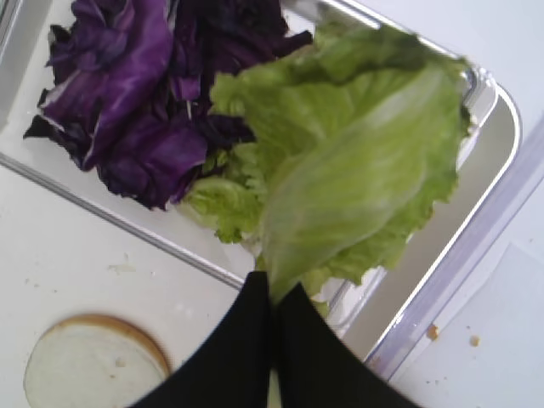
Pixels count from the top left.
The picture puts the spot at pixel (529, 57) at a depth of 21 centimeters.
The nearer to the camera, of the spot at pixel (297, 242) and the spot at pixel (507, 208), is the spot at pixel (297, 242).
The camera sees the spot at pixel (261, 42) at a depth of 20 centimeters.
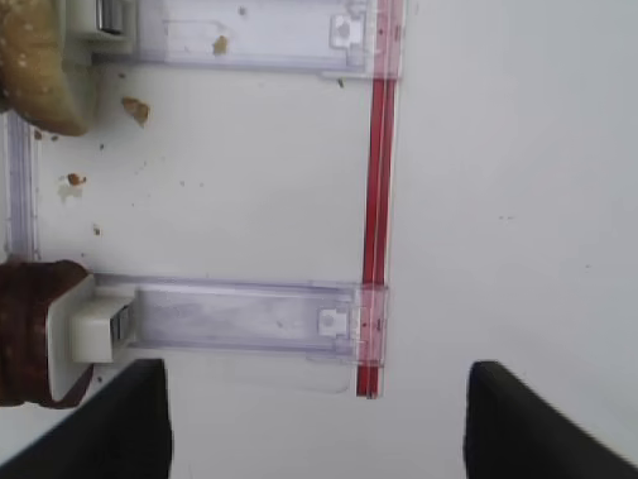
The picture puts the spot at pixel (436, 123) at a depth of 27 centimeters.
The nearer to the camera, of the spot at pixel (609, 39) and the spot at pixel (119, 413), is the spot at pixel (119, 413).
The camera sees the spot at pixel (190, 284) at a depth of 29 centimeters.
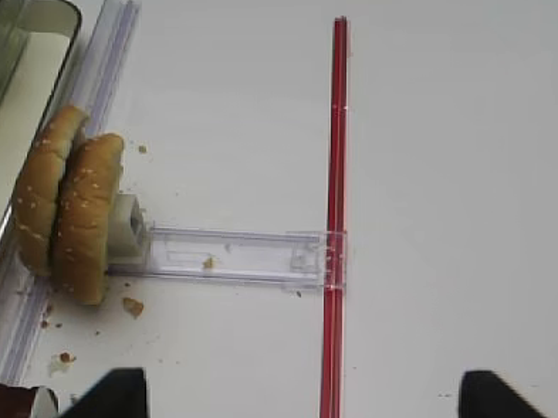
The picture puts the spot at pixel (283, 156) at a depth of 46 centimeters.
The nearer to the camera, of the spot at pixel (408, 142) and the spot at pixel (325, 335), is the spot at pixel (325, 335).
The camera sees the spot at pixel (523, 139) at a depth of 47 centimeters.
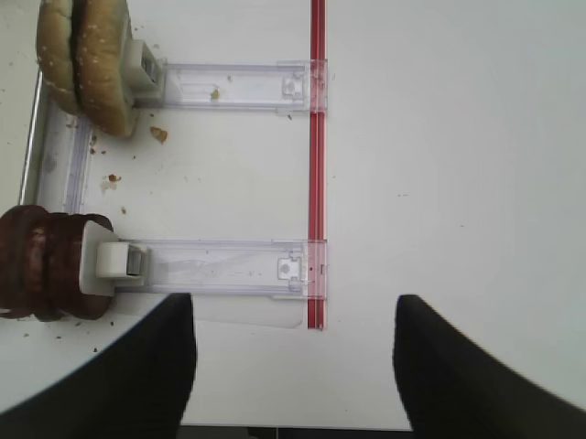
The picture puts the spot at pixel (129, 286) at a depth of 29 centimeters.
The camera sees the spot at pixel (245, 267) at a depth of 29 centimeters.
